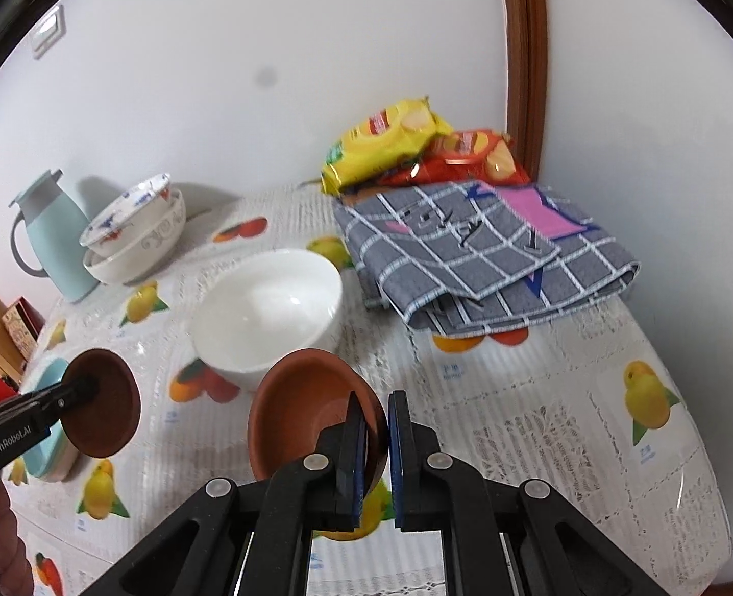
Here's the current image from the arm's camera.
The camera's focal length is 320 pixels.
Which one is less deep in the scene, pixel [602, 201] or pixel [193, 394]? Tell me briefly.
Pixel [193, 394], I think.

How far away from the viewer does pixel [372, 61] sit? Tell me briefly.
Somewhere near 39.0 centimetres.

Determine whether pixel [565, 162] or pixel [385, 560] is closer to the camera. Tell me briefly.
Pixel [385, 560], it seems.

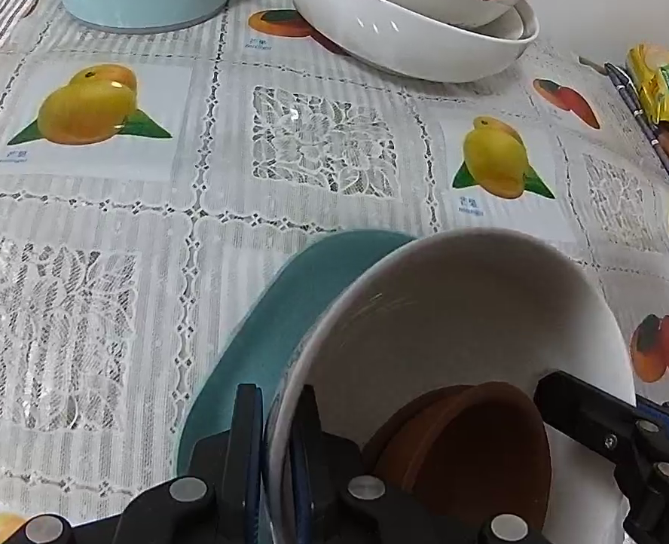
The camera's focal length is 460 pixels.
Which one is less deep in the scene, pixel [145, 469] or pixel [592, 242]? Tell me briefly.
Pixel [145, 469], I think.

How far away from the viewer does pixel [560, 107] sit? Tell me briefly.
Somewhere near 35.5 centimetres.

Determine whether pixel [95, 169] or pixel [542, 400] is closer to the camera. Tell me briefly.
Pixel [542, 400], it seems.

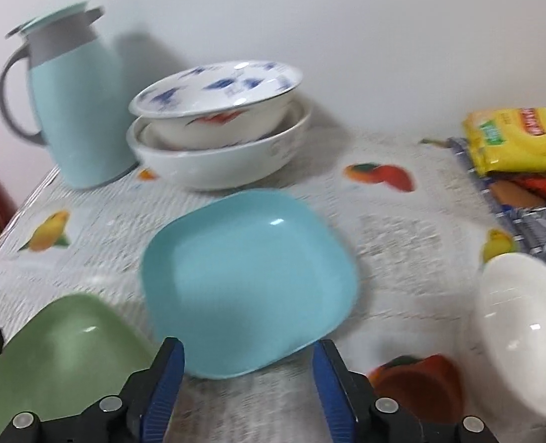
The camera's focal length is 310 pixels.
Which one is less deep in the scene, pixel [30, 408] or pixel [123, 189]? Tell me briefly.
Pixel [30, 408], I think.

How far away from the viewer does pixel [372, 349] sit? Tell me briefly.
Somewhere near 18.8 centimetres.

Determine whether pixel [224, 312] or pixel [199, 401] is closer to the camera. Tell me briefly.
Pixel [199, 401], it seems.

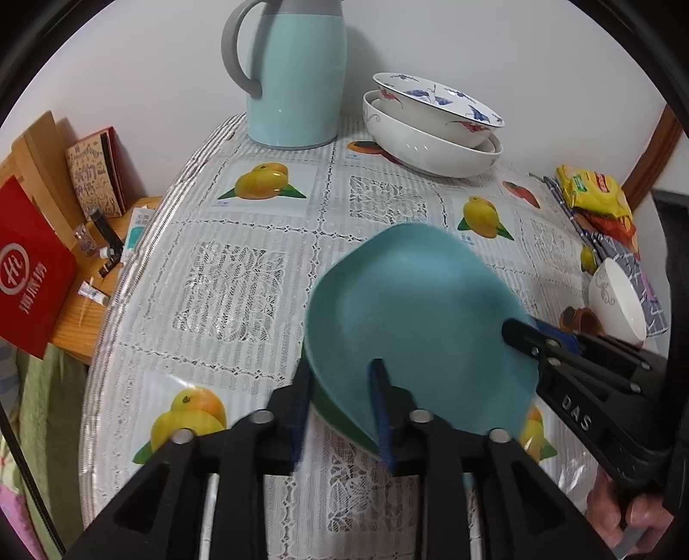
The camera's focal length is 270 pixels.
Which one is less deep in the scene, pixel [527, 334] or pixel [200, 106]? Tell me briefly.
Pixel [527, 334], I think.

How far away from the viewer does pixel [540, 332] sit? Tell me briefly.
Somewhere near 12.9 centimetres.

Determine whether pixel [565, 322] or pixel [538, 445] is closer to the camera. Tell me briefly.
Pixel [538, 445], it seems.

